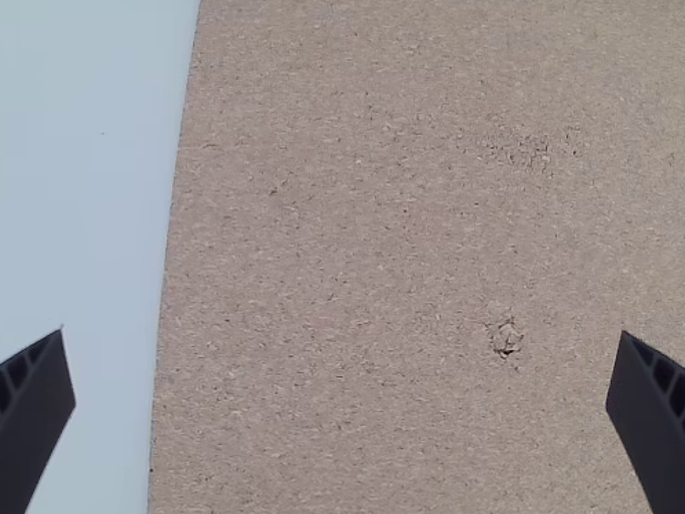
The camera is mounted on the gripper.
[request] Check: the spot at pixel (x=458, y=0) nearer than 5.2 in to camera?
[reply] No.
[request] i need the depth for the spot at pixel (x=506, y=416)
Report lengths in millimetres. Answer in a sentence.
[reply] The camera is separated from the spot at pixel (x=506, y=416) by 256 mm.
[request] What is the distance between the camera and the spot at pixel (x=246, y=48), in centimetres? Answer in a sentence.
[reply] Relative to the camera, the spot at pixel (x=246, y=48) sits at a depth of 27.9 cm.
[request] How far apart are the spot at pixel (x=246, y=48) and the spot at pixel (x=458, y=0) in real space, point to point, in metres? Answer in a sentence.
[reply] Between the spot at pixel (x=246, y=48) and the spot at pixel (x=458, y=0), the distance is 0.087 m.
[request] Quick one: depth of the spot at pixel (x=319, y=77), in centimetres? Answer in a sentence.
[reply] The camera sees the spot at pixel (x=319, y=77) at a depth of 27.7 cm.
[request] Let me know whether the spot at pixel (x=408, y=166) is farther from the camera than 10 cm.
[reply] Yes.
